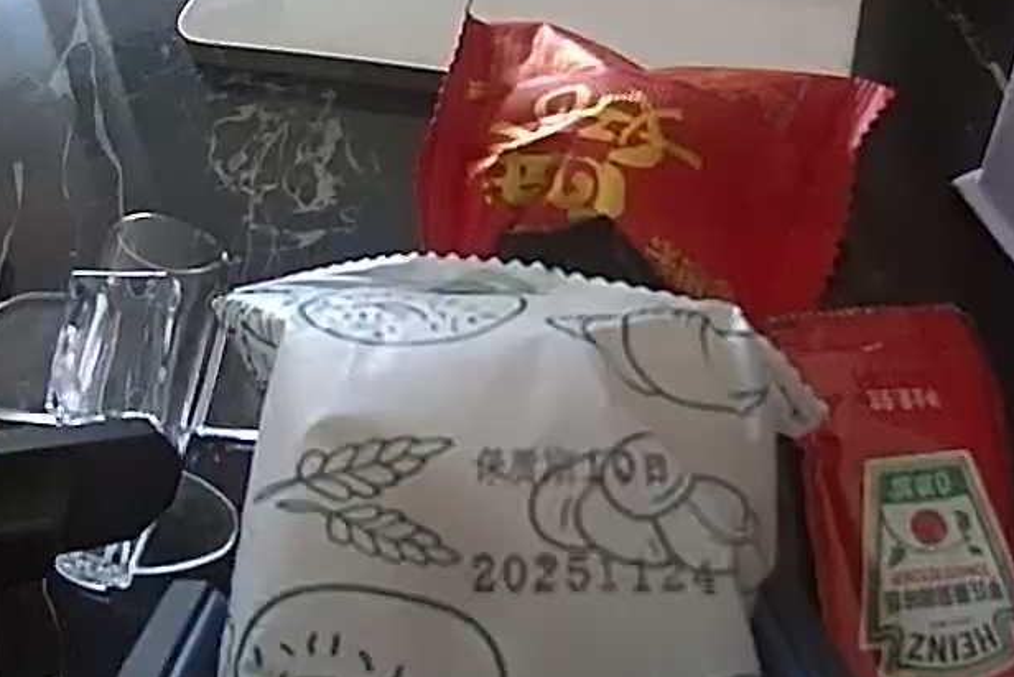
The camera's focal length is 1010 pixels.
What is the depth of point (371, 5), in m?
0.209
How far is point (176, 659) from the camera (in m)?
0.097
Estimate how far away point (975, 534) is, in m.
0.130
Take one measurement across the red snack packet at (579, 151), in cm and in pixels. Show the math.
Physical span ≈ 7.1 cm
Endpoints: (431, 120), (847, 207)
Apparent span = √((847 − 431)² + (207 − 120)²) = 425 px
